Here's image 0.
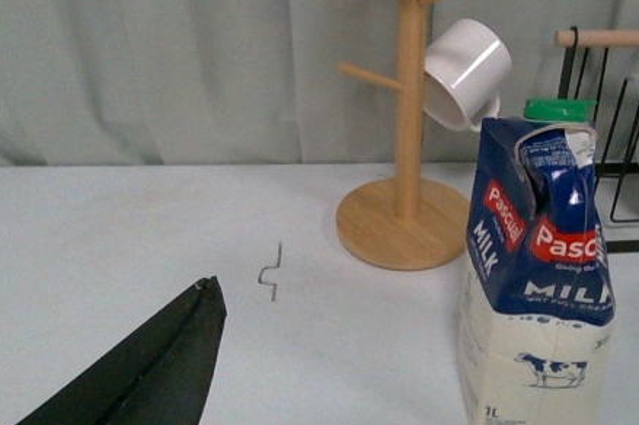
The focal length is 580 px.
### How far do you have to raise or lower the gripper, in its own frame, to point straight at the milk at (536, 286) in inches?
down by 4.6

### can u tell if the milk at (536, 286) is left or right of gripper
right

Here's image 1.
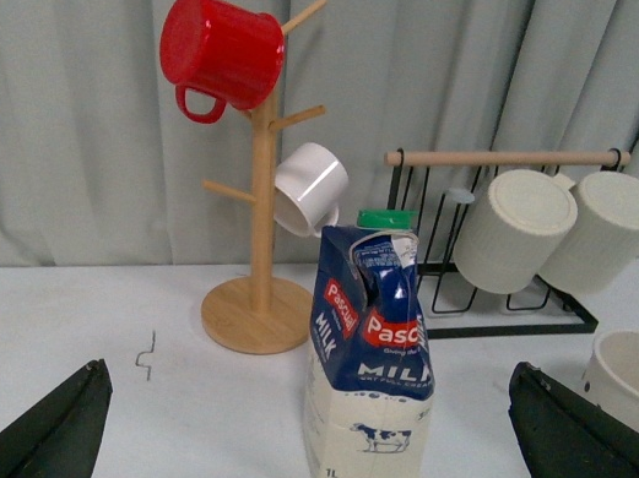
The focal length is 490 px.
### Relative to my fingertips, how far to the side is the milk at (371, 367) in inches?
right by 2.2

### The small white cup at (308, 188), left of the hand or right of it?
right

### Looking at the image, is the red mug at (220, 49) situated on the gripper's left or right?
left

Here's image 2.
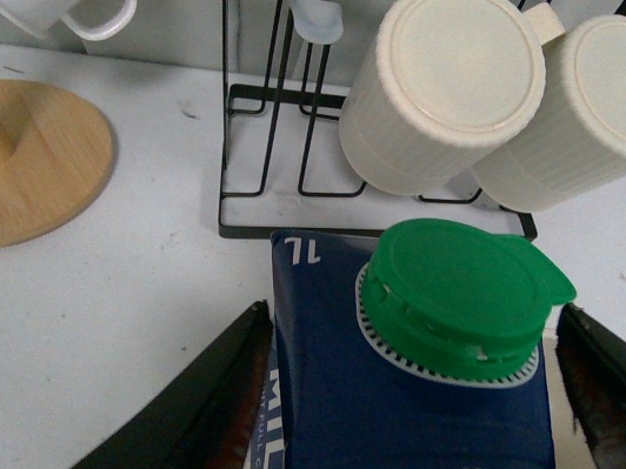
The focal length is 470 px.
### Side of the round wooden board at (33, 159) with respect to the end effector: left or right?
left

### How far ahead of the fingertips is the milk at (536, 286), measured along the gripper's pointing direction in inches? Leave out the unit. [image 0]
5.0

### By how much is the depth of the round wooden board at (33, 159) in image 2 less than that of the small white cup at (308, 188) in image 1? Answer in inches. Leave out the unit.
7.0

